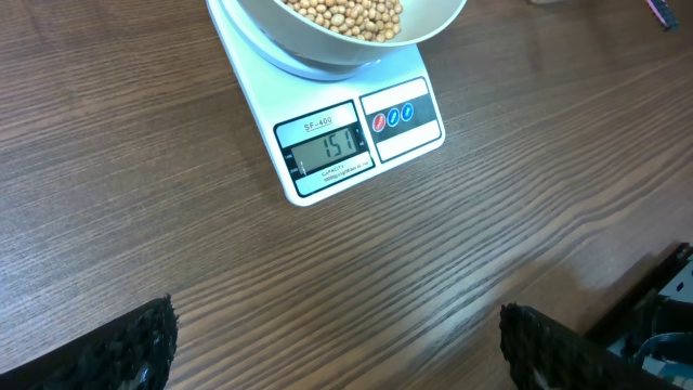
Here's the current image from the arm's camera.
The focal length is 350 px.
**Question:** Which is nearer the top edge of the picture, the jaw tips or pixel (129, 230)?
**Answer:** Pixel (129, 230)

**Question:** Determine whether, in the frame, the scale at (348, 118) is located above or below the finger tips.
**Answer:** Above

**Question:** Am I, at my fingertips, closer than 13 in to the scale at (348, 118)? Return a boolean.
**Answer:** True

